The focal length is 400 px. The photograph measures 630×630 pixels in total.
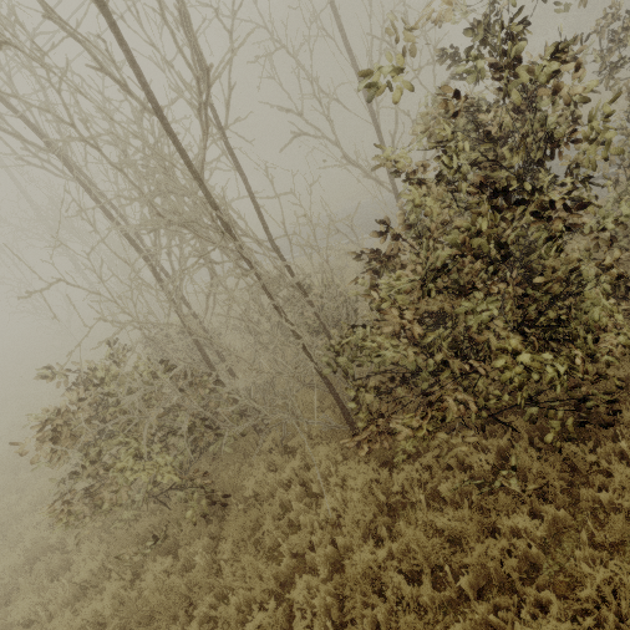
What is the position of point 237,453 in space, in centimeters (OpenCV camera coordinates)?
(-162, 288, 852)

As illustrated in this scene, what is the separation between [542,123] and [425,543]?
191 inches

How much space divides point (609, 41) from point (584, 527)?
7.12 metres

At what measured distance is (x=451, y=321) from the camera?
5172 millimetres

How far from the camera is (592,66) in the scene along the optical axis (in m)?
31.3

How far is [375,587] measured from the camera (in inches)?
207

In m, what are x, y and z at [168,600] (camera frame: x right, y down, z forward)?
(-2.13, 4.15, 6.04)

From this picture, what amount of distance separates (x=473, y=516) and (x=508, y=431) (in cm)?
174

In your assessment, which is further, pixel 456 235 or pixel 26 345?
pixel 26 345

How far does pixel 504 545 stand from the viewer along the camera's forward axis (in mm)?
4586

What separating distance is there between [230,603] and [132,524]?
11.0ft

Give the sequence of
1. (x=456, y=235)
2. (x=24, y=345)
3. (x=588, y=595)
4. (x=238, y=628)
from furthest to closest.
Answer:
(x=24, y=345) → (x=238, y=628) → (x=588, y=595) → (x=456, y=235)

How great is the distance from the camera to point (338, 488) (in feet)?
21.5

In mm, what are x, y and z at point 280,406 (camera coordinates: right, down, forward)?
(-761, 2028, 9086)

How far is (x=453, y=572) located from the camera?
200 inches

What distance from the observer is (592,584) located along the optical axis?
4.03 metres

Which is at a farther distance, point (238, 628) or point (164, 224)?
point (238, 628)

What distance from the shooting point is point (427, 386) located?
513 centimetres

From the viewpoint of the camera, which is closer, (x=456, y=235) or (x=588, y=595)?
(x=456, y=235)

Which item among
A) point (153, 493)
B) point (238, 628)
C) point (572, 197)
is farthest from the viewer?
point (153, 493)

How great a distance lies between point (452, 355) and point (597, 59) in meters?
5.07
